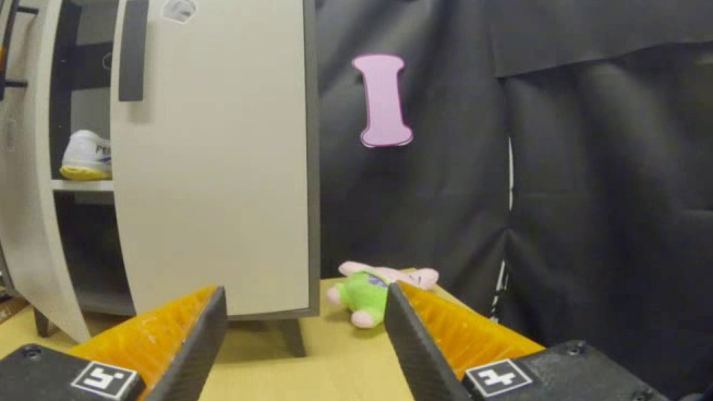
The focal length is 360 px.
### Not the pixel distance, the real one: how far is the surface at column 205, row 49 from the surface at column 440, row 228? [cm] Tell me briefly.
About 96.6 centimeters, straight-line.

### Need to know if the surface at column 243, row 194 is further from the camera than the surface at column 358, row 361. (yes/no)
No

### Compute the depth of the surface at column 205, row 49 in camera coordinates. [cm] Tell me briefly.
I'd say 37.6 centimeters.

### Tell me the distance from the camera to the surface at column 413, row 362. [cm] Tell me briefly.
Roughly 11.2 centimeters from the viewpoint.

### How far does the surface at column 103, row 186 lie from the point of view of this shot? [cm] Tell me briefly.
39.0 centimeters, roughly.

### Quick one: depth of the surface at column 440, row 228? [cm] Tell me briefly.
115.3 centimeters.

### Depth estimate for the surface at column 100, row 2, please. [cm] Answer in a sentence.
The camera is 51.7 centimeters from the surface at column 100, row 2.

